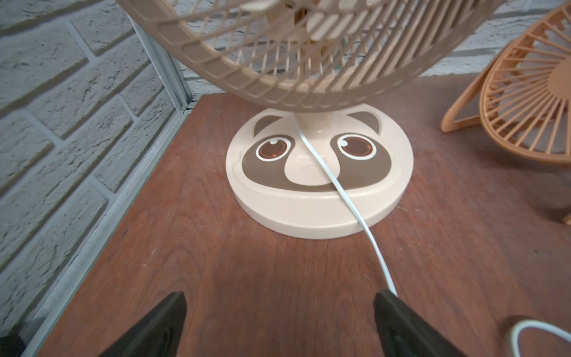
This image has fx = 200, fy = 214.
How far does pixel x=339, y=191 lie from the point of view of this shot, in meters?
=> 0.182 meters
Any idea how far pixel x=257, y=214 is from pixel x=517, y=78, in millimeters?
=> 273 millimeters
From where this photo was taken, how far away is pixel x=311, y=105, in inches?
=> 6.0 inches
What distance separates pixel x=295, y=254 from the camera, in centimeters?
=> 18.1 centimeters
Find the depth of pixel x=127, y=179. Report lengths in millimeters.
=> 324 millimeters
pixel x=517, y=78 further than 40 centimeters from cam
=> No
